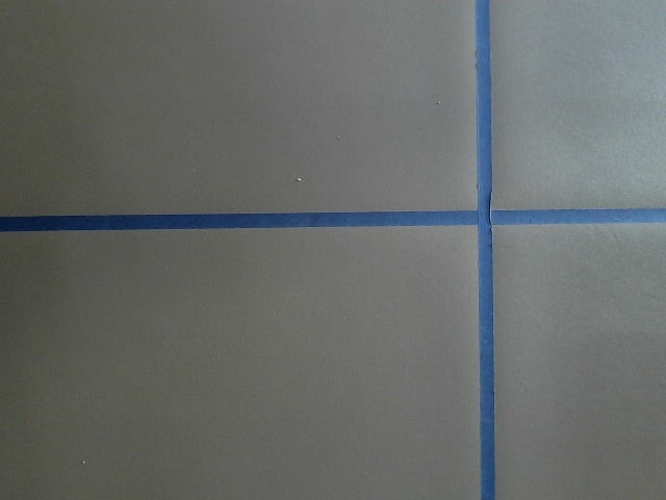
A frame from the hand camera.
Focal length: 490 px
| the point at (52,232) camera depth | 33.4 cm |
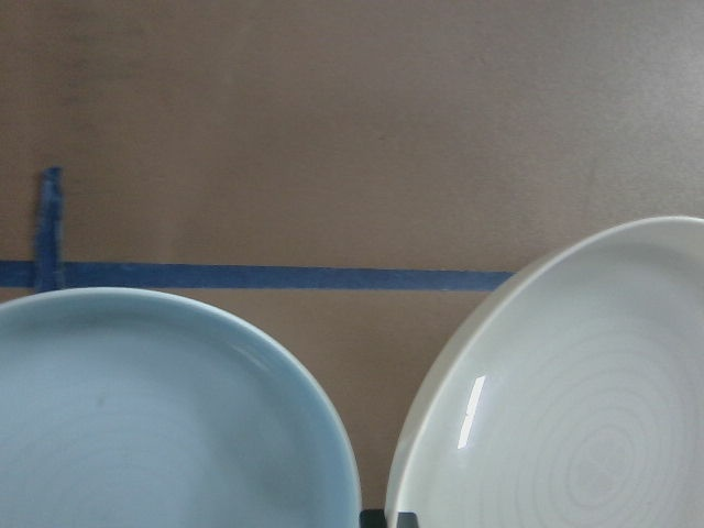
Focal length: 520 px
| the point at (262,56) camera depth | 21.2 cm |
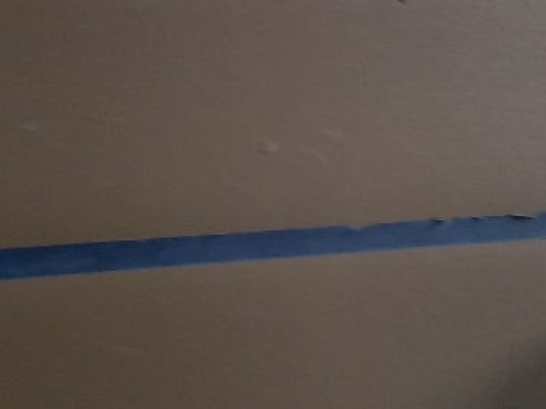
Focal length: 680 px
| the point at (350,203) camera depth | 23.5 cm |
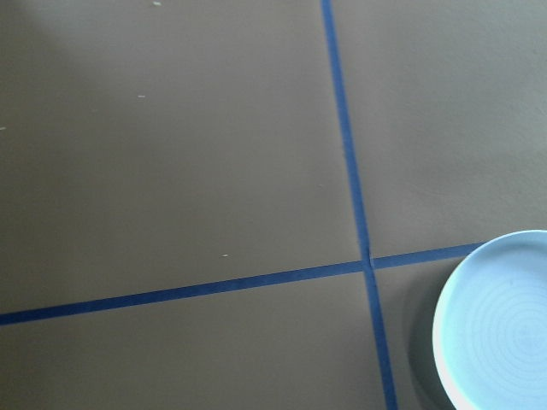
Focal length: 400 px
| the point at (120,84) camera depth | 40.3 cm |
